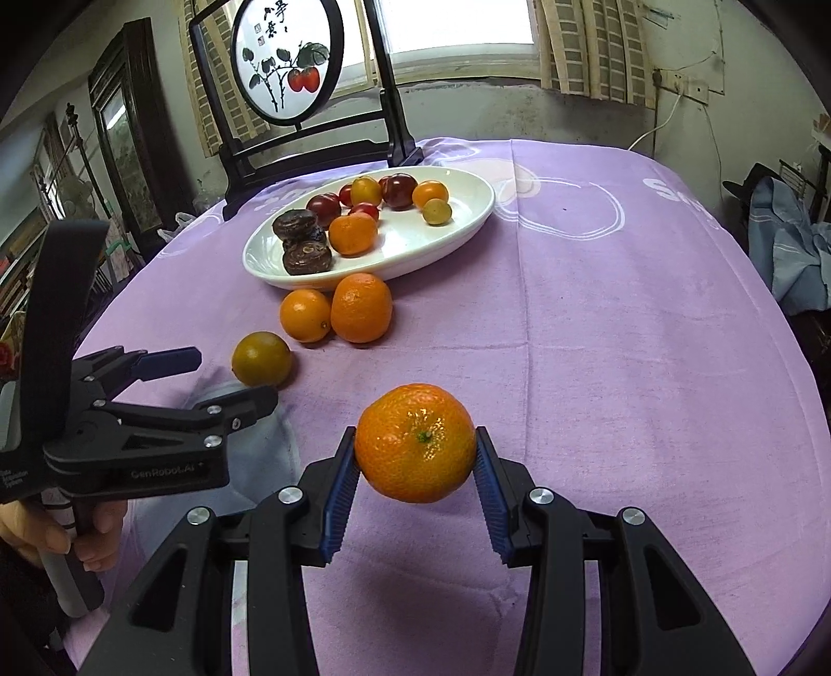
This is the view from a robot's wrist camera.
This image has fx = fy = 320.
Q: In terms of depth, which comes first from the camera: the white plate or the small orange fruit @ [414, 437]? Answer in a sentence.
A: Out of the white plate and the small orange fruit @ [414, 437], closest to the camera is the small orange fruit.
Q: Would you mind estimating how wide the small orange fruit @ [414, 437] is? Roughly is fine. Tell me briefly.
A: Edge to edge, the small orange fruit @ [414, 437] spans 4 centimetres.
Q: Using depth, how far is the white plate @ [431, 243] from the small orange fruit @ [414, 437]? Roughly is fine. Answer in a sentence.
A: In the real scene, the white plate @ [431, 243] and the small orange fruit @ [414, 437] are separated by 15 centimetres, point to point.
